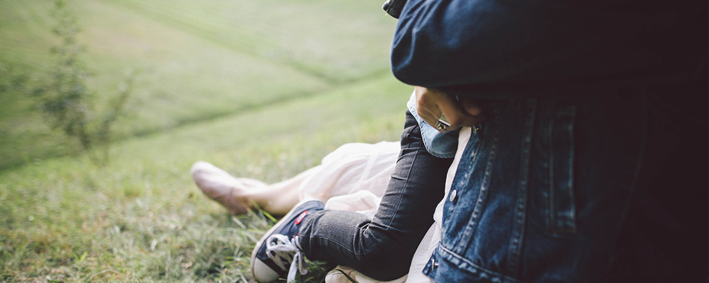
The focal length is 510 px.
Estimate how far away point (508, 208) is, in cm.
84.0
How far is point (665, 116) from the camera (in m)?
0.774
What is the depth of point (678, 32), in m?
0.729
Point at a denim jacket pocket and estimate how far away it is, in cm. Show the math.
Pixel: (562, 173)
Edge pixels: (562, 234), (564, 106)
Apparent size = √((564 - 562)² + (234 - 106)²) = 128 px
True size ≈ 20.0 cm
Depth = focal length · true size / apparent size = 510 · 20.0 / 128 = 79.7 cm
